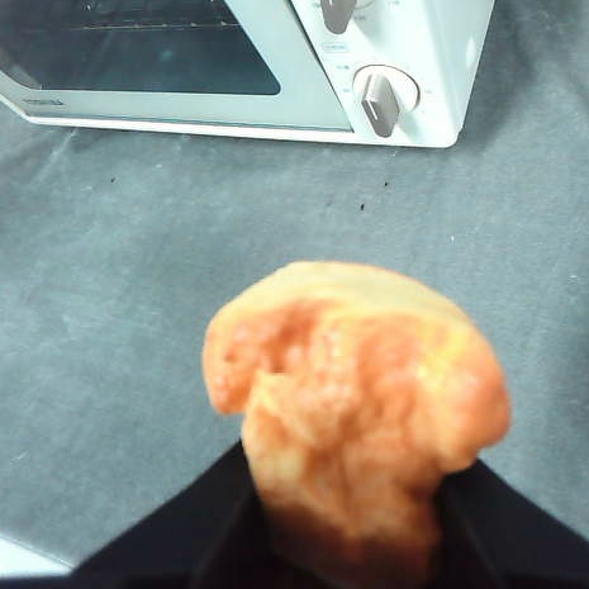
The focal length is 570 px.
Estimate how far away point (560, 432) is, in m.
0.287
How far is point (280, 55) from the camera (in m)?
0.305
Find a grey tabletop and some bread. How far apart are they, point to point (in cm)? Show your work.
Grey tabletop: pixel (588, 298), depth ~ 30.8 cm
Bread: pixel (354, 399), depth ~ 7.9 cm
Gap in the image plane ~ 13.0 cm
Depth gap = 30.8 - 7.9 = 22.9 cm
Distance = sqrt(gap in the image plane**2 + depth gap**2) = sqrt(13.0**2 + 22.9**2) = 26.3 cm
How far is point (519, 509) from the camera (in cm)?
7.8
